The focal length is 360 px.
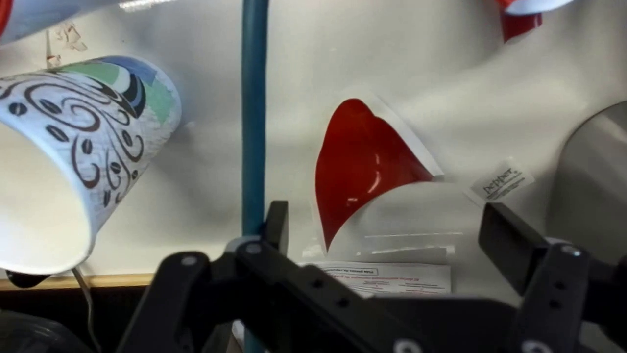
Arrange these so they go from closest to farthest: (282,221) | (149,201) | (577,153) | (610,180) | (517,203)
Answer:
(282,221) → (610,180) → (577,153) → (517,203) → (149,201)

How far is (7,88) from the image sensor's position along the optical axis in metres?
0.139

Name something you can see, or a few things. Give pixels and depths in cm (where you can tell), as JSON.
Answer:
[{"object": "pepper packet", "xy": [502, 183], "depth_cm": 24.3}, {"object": "mug", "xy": [108, 137], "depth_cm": 16.0}, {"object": "blue-green cable", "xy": [254, 123]}]

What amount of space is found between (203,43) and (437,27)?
0.445ft

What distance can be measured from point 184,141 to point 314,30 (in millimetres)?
120

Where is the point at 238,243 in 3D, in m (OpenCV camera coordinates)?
(-0.025, 0.021, 0.118)

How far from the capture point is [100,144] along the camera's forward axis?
154mm

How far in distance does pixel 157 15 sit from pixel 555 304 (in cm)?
23.2

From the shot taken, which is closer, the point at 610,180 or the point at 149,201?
the point at 610,180

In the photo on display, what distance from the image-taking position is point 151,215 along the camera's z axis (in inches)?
11.69

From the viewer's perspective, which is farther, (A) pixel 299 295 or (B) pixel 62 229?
(B) pixel 62 229

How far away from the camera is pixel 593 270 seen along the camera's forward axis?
112 mm

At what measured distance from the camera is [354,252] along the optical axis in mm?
294

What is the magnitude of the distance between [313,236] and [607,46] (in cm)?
22.0

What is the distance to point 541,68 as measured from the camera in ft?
0.662

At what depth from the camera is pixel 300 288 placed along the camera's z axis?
0.292 feet

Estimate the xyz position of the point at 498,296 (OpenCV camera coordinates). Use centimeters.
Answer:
(15.1, 9.8, 29.8)

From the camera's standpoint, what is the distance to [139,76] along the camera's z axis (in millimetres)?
205
